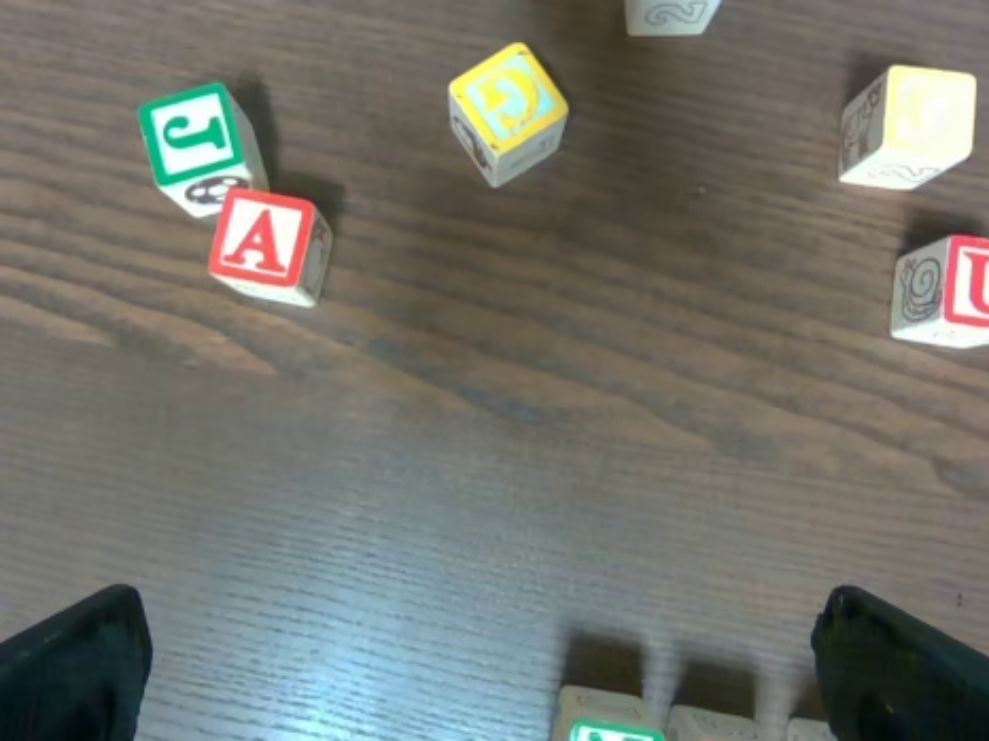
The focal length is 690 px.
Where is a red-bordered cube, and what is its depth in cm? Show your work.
Pixel: (270, 247)
Opposite edges: (217, 234), (327, 259)
Span in pixels = sqrt((327 - 217)**2 + (259 - 234)**2) = 113 px
True span ~ 3.6 cm
Distance = focal length * true span / span in pixels = 690 * 3.6 / 113 = 22.0 cm
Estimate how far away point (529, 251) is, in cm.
25.4
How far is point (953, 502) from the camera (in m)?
0.246
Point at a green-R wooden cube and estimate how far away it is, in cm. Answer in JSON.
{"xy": [196, 124], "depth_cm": 22.6}
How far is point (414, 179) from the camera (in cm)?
25.6
